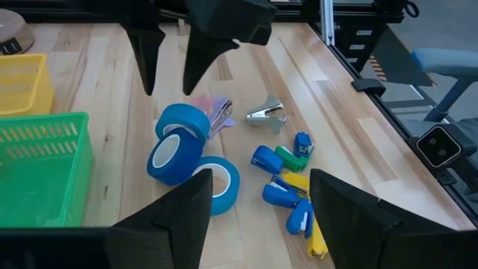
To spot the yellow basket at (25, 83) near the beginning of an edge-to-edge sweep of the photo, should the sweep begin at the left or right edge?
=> left
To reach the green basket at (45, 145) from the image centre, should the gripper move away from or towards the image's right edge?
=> away from
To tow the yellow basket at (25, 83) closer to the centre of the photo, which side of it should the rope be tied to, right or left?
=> right
